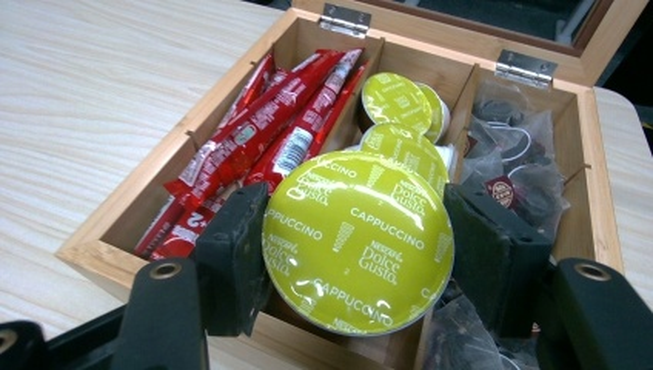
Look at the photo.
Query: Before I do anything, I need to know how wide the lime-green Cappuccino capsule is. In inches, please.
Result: 2
